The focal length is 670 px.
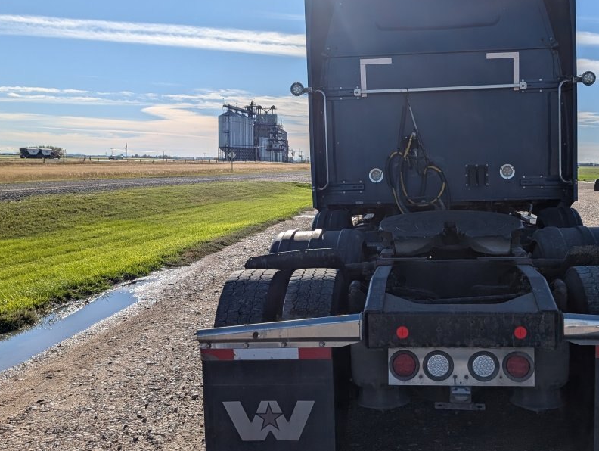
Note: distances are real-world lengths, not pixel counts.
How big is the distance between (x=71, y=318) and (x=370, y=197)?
4.59m

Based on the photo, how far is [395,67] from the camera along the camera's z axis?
5724 millimetres

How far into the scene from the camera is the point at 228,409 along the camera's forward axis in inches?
138

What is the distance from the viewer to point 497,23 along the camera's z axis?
5.62 metres

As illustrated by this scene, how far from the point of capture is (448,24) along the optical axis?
18.6 feet

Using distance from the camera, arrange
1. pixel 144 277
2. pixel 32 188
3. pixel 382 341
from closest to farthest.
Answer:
pixel 382 341 < pixel 144 277 < pixel 32 188

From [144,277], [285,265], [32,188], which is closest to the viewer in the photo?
[285,265]

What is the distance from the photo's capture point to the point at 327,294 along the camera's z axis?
148 inches

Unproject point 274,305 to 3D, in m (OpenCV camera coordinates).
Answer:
(-0.13, 0.46, 3.86)

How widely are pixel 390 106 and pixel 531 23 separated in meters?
1.40

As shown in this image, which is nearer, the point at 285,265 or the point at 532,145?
the point at 285,265

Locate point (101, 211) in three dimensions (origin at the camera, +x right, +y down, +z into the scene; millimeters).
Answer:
(-6635, -480, 23507)

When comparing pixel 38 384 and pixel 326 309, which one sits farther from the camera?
pixel 38 384

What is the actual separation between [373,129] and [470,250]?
1.62 m

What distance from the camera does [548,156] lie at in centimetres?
558

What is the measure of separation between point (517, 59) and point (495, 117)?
0.52 m

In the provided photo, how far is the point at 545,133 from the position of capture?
5547mm

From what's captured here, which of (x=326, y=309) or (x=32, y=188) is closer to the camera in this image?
(x=326, y=309)

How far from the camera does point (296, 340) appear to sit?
3.36m

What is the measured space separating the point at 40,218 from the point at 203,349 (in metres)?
18.2

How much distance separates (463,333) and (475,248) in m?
1.47

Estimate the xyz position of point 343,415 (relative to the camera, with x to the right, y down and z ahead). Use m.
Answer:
(0.26, 1.08, 3.80)

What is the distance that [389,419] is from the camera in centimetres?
458
